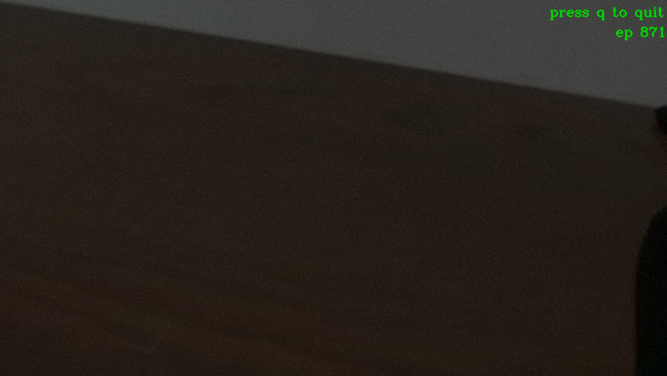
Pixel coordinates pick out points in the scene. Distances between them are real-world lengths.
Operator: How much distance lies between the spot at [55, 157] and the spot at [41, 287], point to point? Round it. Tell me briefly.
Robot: About 12cm apart.
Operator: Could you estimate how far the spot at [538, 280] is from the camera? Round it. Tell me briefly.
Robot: Maybe 41cm.
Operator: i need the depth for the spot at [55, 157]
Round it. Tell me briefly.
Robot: Roughly 44cm from the viewpoint.
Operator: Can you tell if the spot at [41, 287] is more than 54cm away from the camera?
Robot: No.
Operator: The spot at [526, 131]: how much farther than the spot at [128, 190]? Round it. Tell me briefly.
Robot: The spot at [526, 131] is 13cm farther back.
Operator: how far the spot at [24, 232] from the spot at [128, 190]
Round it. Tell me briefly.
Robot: Straight line: 6cm.
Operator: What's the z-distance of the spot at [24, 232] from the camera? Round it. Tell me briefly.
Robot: Maybe 38cm.
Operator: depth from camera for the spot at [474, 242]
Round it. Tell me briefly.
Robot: Approximately 43cm.
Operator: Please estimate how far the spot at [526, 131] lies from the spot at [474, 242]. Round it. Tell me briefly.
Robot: Around 15cm, point to point.
